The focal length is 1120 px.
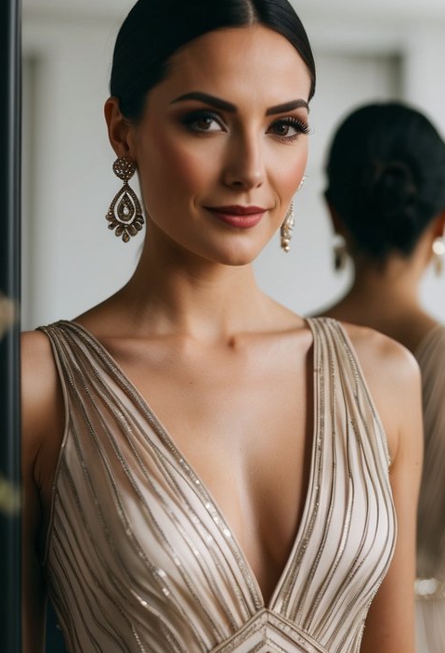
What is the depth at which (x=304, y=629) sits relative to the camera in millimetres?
1136

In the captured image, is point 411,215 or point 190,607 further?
point 411,215

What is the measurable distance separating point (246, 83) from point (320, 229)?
0.19 meters

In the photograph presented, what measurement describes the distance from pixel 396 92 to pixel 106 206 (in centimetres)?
37

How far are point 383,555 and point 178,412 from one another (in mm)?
272

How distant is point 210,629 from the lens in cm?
109

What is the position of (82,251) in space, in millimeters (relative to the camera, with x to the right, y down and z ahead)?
(-137, -74, 1095)

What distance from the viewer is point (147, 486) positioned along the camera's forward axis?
1089 mm

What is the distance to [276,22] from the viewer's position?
1.13 m

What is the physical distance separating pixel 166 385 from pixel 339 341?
0.21m

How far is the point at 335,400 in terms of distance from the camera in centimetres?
120

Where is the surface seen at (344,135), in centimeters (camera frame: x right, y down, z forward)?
(13, -21, 121)

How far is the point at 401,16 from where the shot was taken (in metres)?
1.25

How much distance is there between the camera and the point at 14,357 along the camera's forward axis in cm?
106

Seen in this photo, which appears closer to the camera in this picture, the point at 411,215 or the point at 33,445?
the point at 33,445

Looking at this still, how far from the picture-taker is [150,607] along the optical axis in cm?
108

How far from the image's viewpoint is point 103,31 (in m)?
1.09

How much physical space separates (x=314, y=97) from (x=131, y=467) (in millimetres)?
426

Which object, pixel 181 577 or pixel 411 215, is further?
pixel 411 215

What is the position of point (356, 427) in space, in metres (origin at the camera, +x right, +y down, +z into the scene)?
(0.14, 0.11, 1.20)

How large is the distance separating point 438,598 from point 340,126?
1.76 ft
